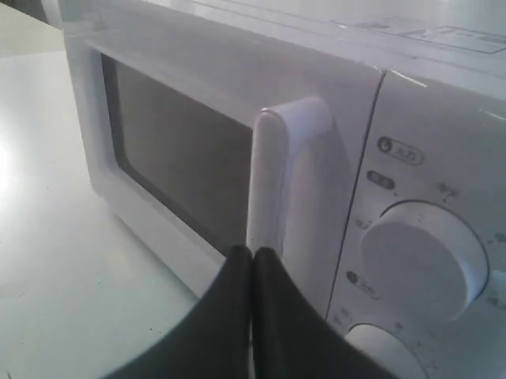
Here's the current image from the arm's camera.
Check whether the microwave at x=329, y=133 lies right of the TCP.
Yep
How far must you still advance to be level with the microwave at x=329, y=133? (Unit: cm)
5.6 centimetres
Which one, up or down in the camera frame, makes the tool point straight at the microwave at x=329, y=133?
Up
